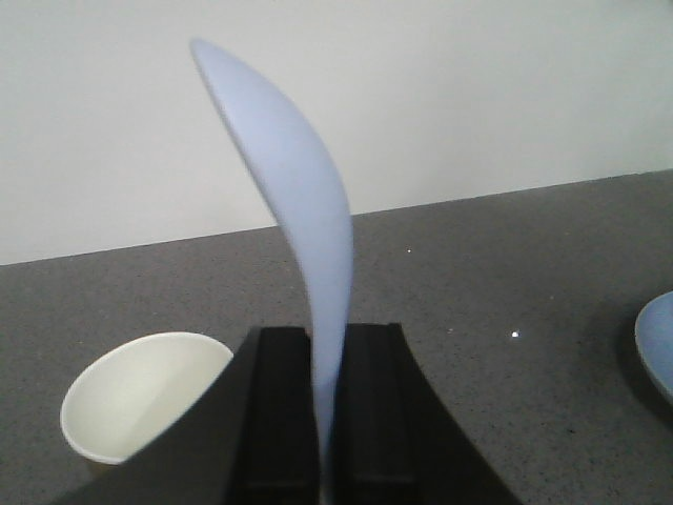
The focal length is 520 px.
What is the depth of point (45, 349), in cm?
50.1
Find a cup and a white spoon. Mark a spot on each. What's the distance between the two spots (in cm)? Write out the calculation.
Cup: pixel (138, 395), depth ≈ 31.3 cm
White spoon: pixel (300, 189), depth ≈ 9.0 cm
Gap across the image ≈ 15.0 cm
Depth gap = 31.3 − 9.0 = 22.3 cm
Distance = √(gap across the image² + depth gap²) = √(15.0² + 22.3²) = 26.9 cm
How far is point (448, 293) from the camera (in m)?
0.556
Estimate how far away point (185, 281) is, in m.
0.596
